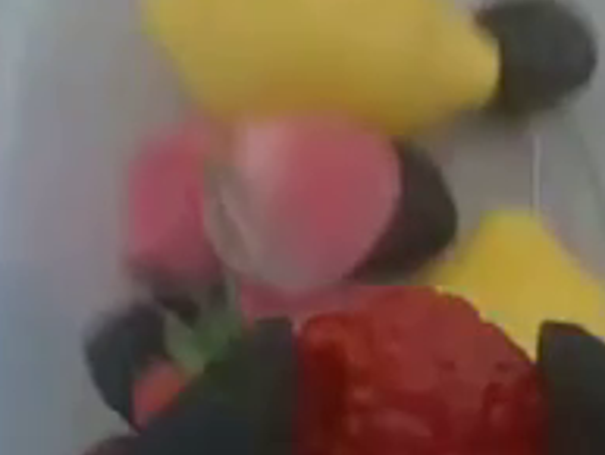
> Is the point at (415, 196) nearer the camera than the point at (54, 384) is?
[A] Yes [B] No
A
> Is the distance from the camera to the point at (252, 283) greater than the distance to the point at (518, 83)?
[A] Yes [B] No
B
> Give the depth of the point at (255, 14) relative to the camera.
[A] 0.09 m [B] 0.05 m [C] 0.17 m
C
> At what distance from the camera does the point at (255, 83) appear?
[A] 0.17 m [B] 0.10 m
A
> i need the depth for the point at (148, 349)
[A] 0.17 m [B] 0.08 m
A
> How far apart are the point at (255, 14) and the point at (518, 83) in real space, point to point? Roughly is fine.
0.05 m
